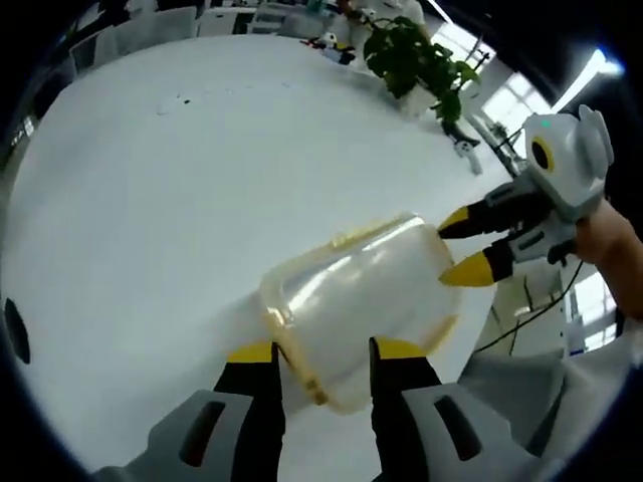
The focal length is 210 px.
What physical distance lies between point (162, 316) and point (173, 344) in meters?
0.03

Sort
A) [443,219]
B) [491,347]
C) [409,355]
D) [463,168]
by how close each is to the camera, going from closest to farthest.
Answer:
[409,355]
[491,347]
[443,219]
[463,168]

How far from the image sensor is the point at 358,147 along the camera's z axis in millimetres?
335

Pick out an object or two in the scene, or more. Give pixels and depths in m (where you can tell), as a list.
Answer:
- potted plant (417, 60)
- white worktop (181, 201): 0.182 m
- yellow latch (301, 374): 0.103 m
- container (357, 301)

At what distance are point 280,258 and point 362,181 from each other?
17.1 cm

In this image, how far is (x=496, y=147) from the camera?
2072 millimetres

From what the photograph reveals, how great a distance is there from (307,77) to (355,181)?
13.85 inches

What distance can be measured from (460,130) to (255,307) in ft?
2.90

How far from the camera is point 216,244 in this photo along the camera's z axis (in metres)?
0.18

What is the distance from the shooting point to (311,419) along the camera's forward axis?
14.4cm

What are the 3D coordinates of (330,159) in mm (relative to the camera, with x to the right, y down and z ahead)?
(5, -119, 292)

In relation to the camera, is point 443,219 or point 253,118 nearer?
point 253,118

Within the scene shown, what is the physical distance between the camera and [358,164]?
31.3cm

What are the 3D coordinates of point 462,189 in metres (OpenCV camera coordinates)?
(0.353, -0.136, 0.461)

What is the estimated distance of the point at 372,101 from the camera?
18.59 inches

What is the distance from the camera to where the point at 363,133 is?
36.6 centimetres

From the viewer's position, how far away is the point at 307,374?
0.10m

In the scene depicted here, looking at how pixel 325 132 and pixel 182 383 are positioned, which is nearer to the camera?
pixel 182 383
